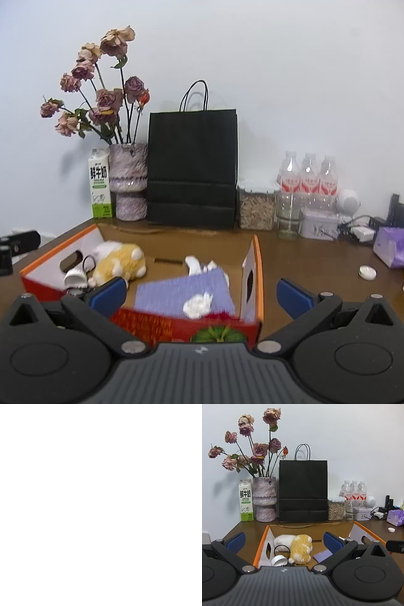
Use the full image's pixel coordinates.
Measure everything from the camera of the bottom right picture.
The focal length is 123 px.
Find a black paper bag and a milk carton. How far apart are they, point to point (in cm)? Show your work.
Black paper bag: at (303, 491), depth ≈ 62.3 cm
Milk carton: at (245, 500), depth ≈ 65.3 cm
Offset in the image plane ≈ 31.1 cm
Depth offset = 65.3 - 62.3 = 3.0 cm
Distance = √(offset in the image plane² + depth offset²) = √(31.1² + 3.0²) = 31.2 cm
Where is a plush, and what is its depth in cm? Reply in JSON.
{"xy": [299, 548], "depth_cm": 30.3}
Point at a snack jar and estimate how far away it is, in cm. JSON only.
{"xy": [335, 508], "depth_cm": 63.3}
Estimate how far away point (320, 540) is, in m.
0.430
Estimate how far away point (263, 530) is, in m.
0.549
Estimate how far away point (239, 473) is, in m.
0.727
